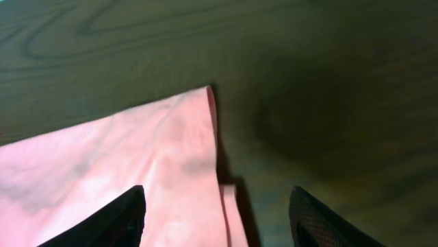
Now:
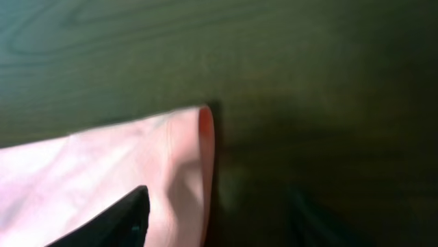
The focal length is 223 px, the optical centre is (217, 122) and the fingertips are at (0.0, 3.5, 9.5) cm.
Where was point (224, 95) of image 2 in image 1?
[219, 79]
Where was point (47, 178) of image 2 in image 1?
[105, 141]
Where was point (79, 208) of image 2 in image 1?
[135, 157]
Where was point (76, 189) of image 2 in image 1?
[131, 145]
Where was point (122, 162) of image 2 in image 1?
[161, 125]
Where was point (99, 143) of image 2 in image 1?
[140, 115]
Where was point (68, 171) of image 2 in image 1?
[121, 135]
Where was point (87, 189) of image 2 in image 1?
[139, 143]
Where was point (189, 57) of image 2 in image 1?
[191, 56]
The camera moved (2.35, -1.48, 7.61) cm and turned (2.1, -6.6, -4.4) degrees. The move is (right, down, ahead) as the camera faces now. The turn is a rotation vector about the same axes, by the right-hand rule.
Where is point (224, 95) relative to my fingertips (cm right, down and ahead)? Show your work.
In image 1: (219, 79)
Lens distortion: small
Without the rotation = (219, 79) rotated by (-2.1, 6.6, 4.4) degrees = (248, 88)
Parallax in x = 248 − 224 = 24 px
Pixels from centre = 248 − 217 = 31 px
Depth = (focal length × move right − pixels from centre × move ahead) ÷ parallax = (223 × 2.35 − 31 × 7.61) ÷ 24 = (524.05 − 235.91) ÷ 24 = 288.14 ÷ 24 = 12.0 cm
Right of the camera = (x − centre x) × depth ÷ focal length = (224 − 217) × 12.0 ÷ 223 = 0.4 cm
Down from the camera = (y − centre y) × depth ÷ focal length = (95 − 122) × 12.0 ÷ 223 = -1.5 cm
From the fingertips = (right, down, depth) − fingertips = (0.4, -1.5, 12.0) − (0.0, 3.5, 9.5) = (0.4, -5.0, 2.5) cm
Between the fingers? no
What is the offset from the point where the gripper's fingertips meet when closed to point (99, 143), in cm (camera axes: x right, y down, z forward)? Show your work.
In image 1: (140, 115)
Lens distortion: small
Without the rotation = (140, 115) rotated by (-2.1, 6.6, 4.4) degrees = (168, 119)
Parallax in x = 168 − 99 = 69 px
Pixels from centre = 168 − 217 = -49 px
Depth = (focal length × move right − pixels from centre × move ahead) ÷ parallax = (223 × 2.35 − (-49) × 7.61) ÷ 69 = (524.05 − (-372.89)) ÷ 69 = 896.94 ÷ 69 = 13.0 cm
Right of the camera = (x − centre x) × depth ÷ focal length = (99 − 217) × 13.0 ÷ 223 = -6.9 cm
Down from the camera = (y − centre y) × depth ÷ focal length = (143 − 122) × 13.0 ÷ 223 = 1.2 cm
From the fingertips = (right, down, depth) − fingertips = (-6.9, 1.2, 13.0) − (0.0, 3.5, 9.5) = (-6.9, -2.3, 3.5) cm
Between the fingers? no
